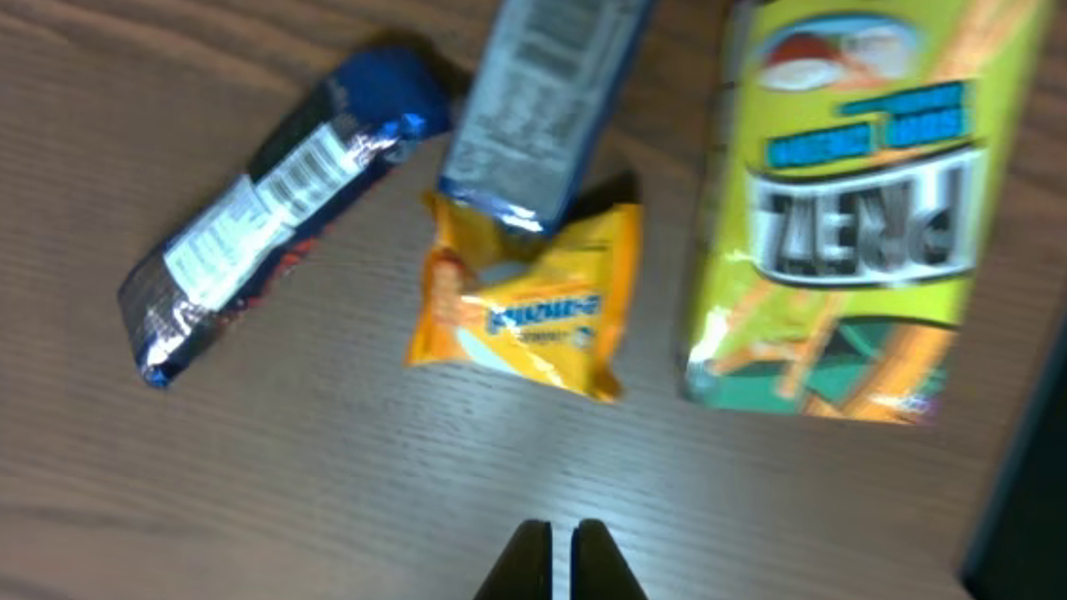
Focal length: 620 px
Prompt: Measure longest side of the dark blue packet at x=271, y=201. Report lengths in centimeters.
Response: 13.8 cm.

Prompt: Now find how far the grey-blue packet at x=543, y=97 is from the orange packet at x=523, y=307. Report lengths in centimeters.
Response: 6.1 cm.

